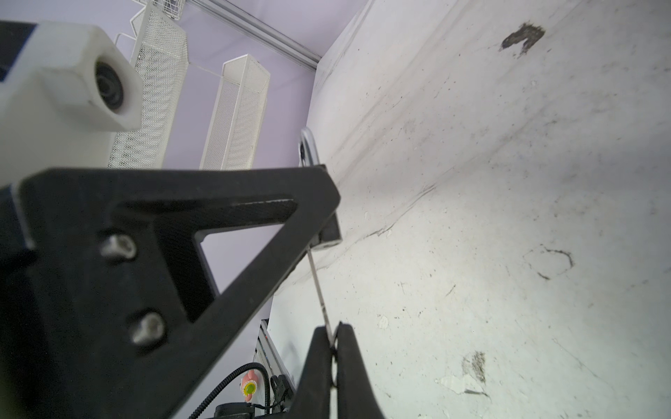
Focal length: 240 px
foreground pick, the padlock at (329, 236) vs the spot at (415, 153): the padlock at (329, 236)
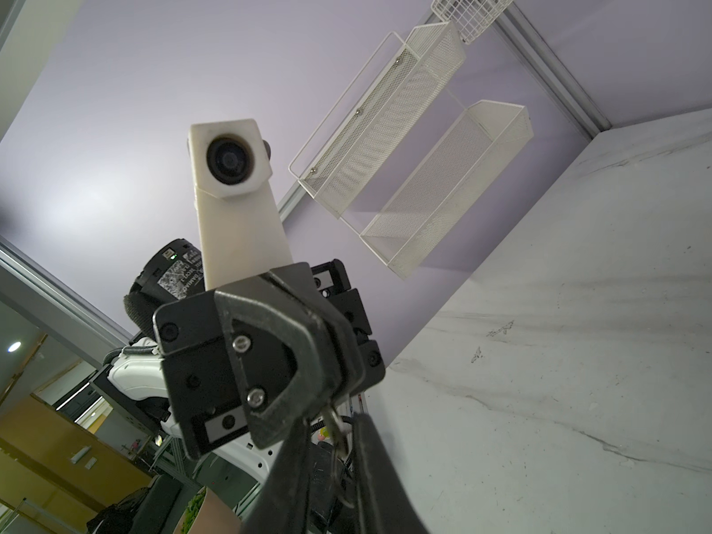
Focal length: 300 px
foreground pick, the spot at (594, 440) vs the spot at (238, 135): the spot at (238, 135)
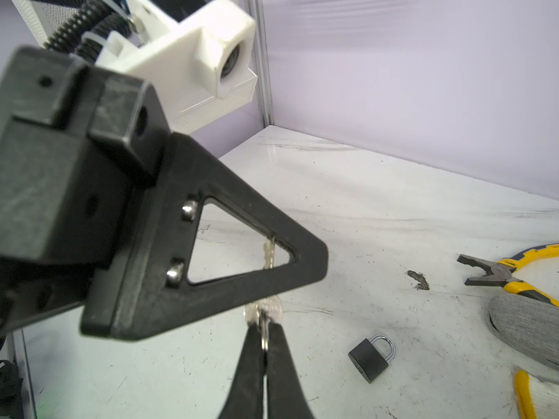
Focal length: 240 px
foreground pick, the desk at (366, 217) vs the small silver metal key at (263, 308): the small silver metal key
